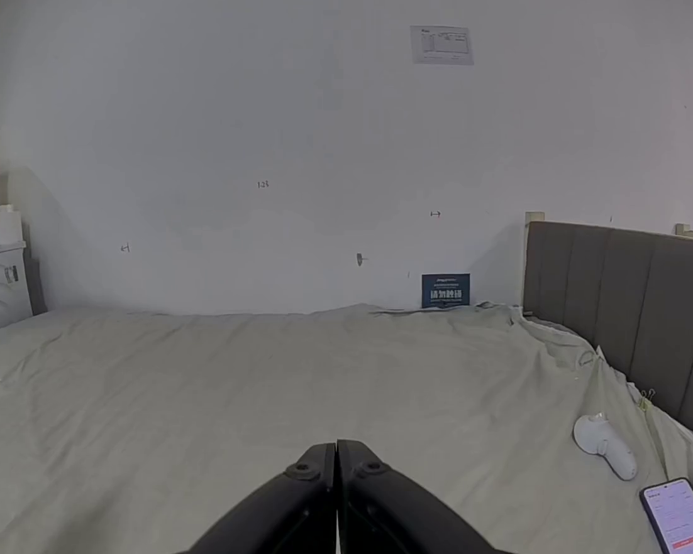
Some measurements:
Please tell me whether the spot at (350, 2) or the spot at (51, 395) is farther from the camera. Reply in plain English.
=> Out of the spot at (350, 2) and the spot at (51, 395), the one further from the camera is the spot at (350, 2).
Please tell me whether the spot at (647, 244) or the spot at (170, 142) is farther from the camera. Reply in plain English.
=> Out of the spot at (647, 244) and the spot at (170, 142), the one further from the camera is the spot at (170, 142).
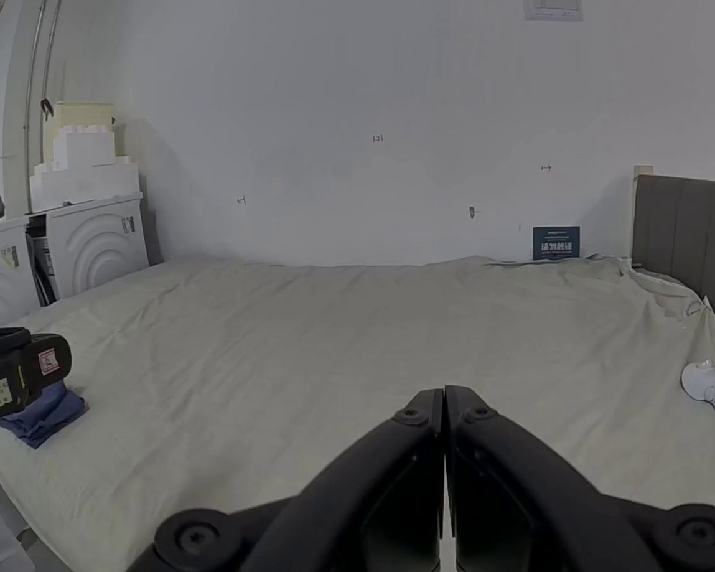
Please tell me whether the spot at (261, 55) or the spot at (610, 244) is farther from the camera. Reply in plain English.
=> Out of the spot at (261, 55) and the spot at (610, 244), the one further from the camera is the spot at (261, 55).
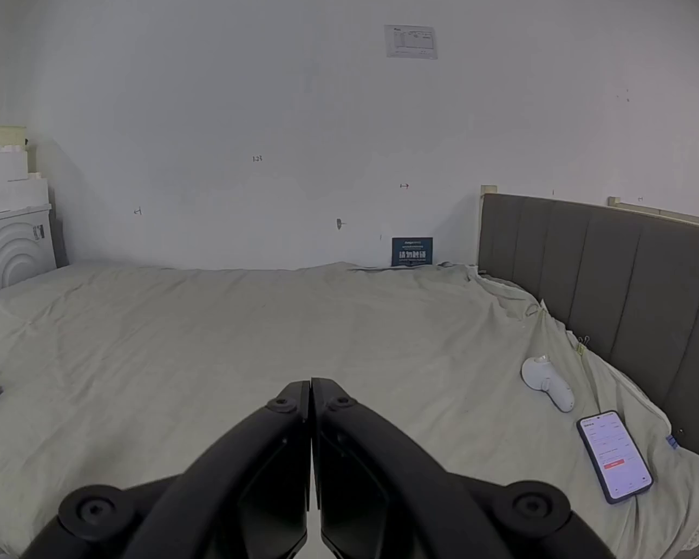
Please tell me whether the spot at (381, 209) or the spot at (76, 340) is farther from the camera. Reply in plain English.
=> Out of the spot at (381, 209) and the spot at (76, 340), the one further from the camera is the spot at (381, 209).
